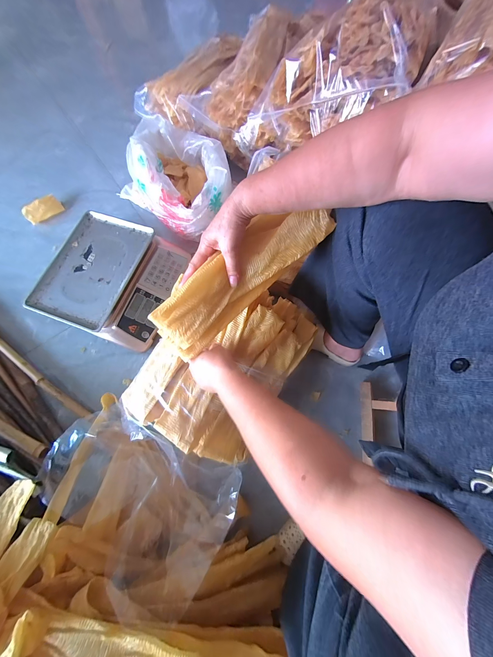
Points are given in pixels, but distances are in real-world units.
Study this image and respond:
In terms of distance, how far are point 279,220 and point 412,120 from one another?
19.4 cm

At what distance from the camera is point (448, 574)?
13.5 cm

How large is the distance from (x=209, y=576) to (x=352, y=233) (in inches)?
25.22

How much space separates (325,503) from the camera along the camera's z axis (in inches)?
7.96

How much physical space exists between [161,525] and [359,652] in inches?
16.47

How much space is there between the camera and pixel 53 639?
354 millimetres

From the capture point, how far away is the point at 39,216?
0.822 meters

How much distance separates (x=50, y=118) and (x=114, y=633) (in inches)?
63.95

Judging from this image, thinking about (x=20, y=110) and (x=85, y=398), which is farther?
(x=20, y=110)

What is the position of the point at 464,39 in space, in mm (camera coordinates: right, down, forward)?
(415, -551, 455)

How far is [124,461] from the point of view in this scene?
0.505 meters

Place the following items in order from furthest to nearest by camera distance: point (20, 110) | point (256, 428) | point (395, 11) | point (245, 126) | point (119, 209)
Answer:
point (20, 110), point (119, 209), point (245, 126), point (395, 11), point (256, 428)

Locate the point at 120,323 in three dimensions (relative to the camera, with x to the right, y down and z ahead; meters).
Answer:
(-0.344, -0.013, 0.653)

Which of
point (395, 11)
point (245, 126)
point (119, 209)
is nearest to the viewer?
point (395, 11)

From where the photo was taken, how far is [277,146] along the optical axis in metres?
0.769

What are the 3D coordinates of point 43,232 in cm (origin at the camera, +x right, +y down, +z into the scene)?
(-70.3, -33.1, 82.4)

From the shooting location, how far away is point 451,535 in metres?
0.148

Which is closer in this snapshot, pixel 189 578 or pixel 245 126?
pixel 189 578

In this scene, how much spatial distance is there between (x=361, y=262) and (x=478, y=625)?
1.172 ft

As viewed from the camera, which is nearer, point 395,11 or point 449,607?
point 449,607

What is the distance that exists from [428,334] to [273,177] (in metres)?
0.254

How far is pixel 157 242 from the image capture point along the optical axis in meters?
0.725

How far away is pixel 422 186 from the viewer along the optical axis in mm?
252
